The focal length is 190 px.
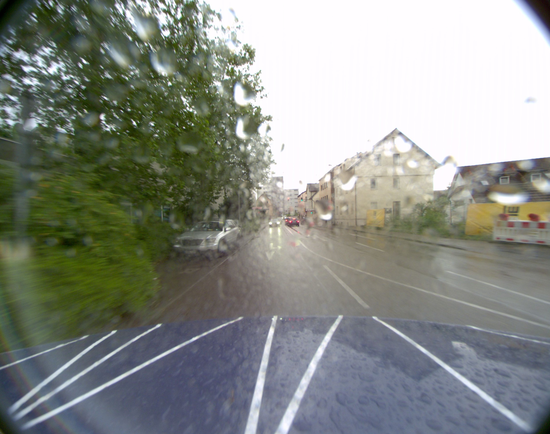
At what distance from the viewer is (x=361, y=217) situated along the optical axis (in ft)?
76.8

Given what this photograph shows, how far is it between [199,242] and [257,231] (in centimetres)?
1500

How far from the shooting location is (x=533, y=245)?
7.94 meters

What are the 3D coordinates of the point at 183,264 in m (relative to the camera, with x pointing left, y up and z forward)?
(3.70, -1.83, 7.74)

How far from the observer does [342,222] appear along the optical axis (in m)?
29.1

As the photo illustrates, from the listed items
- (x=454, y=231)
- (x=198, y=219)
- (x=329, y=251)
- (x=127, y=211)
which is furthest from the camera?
(x=198, y=219)

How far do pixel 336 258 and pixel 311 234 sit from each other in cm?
1070

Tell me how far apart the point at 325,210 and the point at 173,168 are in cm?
3163

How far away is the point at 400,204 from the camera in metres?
23.6

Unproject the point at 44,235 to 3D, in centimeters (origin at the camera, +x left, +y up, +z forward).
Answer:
(299, -21, 250)

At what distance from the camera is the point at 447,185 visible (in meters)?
41.3

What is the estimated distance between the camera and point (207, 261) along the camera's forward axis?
8227mm

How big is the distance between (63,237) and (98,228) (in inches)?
16.8

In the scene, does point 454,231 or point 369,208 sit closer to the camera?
point 454,231

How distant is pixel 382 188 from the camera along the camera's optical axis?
23357 mm

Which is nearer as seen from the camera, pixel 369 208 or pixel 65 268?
pixel 65 268

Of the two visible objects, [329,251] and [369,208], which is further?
[369,208]

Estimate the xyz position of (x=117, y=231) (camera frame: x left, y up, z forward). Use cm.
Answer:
(283, -23, 344)

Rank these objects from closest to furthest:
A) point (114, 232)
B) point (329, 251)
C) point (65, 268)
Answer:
1. point (65, 268)
2. point (114, 232)
3. point (329, 251)

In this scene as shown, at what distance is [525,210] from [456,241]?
2842mm

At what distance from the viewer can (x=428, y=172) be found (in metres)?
23.2

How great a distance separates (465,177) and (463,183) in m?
1.29

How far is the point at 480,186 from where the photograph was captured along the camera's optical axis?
27.1 m
